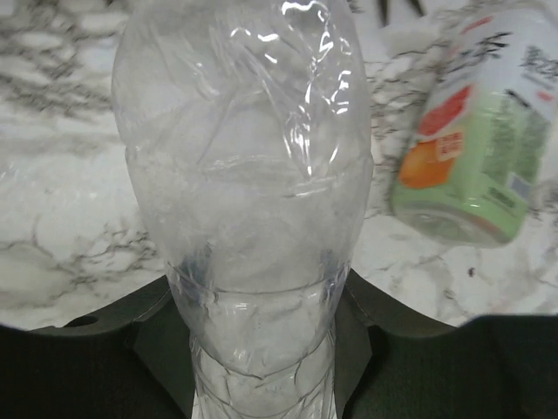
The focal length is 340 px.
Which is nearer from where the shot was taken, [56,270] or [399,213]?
[56,270]

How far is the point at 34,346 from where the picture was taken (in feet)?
0.14

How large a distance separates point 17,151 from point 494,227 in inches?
12.41

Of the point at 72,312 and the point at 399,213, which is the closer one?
the point at 72,312

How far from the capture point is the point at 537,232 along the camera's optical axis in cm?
35.6

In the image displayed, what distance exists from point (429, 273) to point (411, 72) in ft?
0.60

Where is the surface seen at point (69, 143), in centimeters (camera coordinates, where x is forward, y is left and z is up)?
(21.9, 13.8, 4.5)

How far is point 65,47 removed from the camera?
0.22 metres

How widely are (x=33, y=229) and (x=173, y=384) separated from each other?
18.1 centimetres

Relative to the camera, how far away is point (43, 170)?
0.703 feet

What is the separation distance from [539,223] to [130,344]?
419mm

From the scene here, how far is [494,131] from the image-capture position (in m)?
0.23

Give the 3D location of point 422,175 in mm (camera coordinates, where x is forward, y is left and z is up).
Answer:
(256, -106, 28)

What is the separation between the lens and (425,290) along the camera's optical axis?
1.017ft

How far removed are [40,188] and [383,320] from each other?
228mm

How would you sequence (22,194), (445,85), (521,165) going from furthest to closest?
1. (445,85)
2. (521,165)
3. (22,194)

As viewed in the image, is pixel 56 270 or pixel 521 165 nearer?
pixel 56 270

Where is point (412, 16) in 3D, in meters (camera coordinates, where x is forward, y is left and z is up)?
(0.302, -0.117, 0.176)

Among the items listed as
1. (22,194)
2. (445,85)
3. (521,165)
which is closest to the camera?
(22,194)

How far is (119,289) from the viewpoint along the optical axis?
0.753 feet

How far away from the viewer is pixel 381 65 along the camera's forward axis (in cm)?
29.3

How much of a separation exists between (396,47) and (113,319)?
312 mm

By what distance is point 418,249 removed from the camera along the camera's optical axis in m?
0.31
